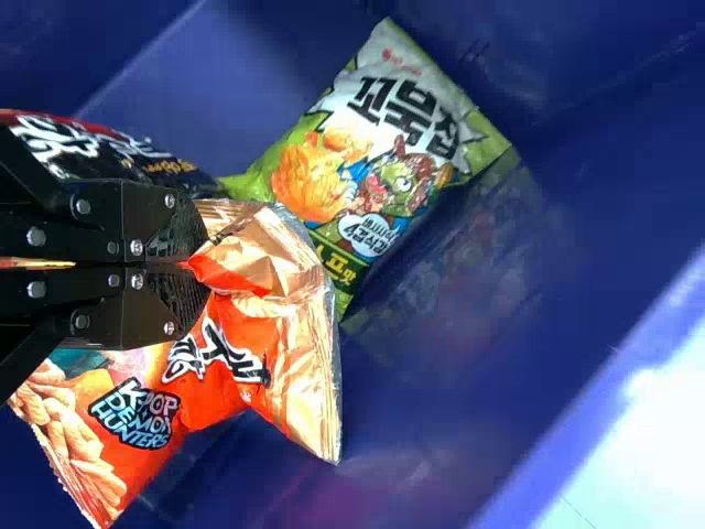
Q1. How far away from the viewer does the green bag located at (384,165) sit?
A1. 0.356 meters.

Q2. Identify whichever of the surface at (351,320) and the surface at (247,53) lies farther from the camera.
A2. The surface at (247,53).

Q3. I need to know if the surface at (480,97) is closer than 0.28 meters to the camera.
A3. No.

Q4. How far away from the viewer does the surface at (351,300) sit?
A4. 0.367 meters.

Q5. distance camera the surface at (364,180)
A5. 0.354 meters.

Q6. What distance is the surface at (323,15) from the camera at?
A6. 0.392 meters.

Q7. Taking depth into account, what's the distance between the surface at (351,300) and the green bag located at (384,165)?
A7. 0.115 meters.

